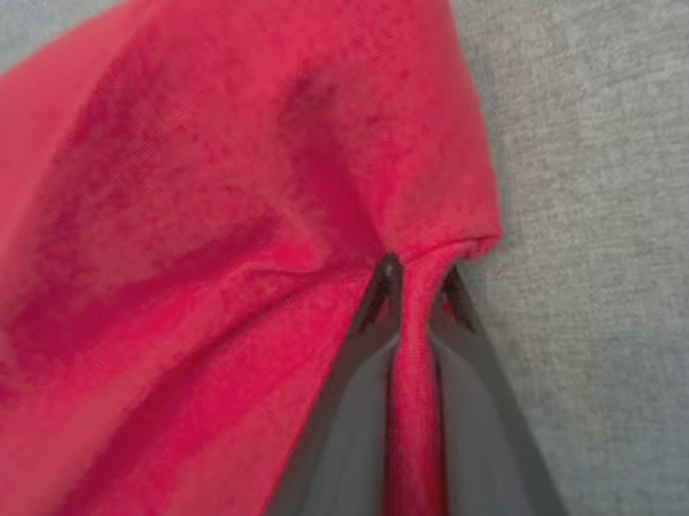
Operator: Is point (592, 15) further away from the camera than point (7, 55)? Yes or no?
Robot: No.
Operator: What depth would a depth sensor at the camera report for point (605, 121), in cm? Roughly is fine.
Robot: Close to 9 cm.
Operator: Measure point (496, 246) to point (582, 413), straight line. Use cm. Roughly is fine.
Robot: Close to 4 cm.
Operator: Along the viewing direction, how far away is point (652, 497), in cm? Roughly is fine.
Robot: Roughly 9 cm from the viewpoint.
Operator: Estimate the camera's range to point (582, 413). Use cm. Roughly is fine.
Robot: Point (582, 413) sits about 9 cm away.
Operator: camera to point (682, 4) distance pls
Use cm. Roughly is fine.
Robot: Estimated at 8 cm.
